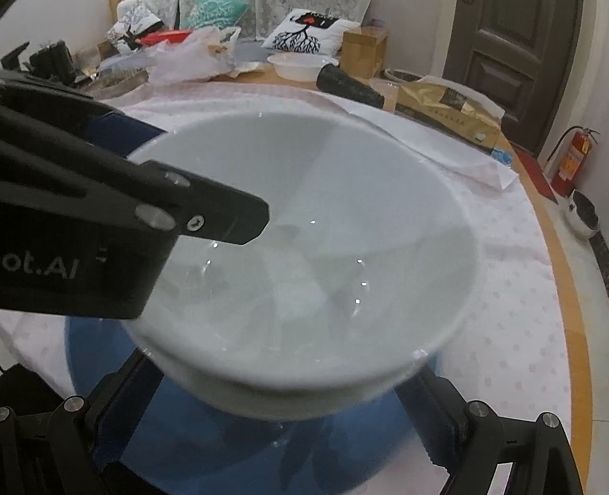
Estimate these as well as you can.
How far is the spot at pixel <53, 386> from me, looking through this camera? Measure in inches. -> Around 4.6 in.
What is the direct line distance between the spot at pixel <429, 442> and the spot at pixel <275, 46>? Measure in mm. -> It's about 1497 mm.
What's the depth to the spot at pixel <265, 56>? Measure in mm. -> The camera is 1047 mm from the spot at pixel <265, 56>.
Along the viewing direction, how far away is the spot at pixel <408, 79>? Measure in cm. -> The depth is 127.6 cm.
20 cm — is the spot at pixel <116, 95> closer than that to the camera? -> no
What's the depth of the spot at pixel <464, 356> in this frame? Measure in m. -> Depth: 0.160 m.
